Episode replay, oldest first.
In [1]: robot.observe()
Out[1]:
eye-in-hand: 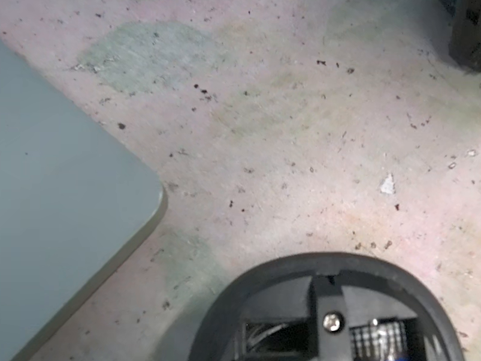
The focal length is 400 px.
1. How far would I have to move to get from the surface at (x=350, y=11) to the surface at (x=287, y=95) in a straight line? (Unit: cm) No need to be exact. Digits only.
4
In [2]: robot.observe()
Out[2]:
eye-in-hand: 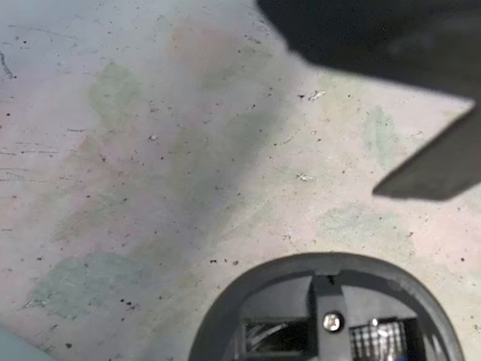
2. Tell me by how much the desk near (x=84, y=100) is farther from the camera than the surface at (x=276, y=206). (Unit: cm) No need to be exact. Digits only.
6
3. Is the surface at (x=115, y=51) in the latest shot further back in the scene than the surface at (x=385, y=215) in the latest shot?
Yes
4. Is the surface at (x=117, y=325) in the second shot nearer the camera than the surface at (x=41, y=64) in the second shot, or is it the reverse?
surface at (x=117, y=325) in the second shot
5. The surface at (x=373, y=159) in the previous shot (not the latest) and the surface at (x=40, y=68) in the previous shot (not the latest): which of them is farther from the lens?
surface at (x=40, y=68) in the previous shot (not the latest)
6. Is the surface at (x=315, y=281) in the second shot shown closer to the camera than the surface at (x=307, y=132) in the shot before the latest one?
Yes
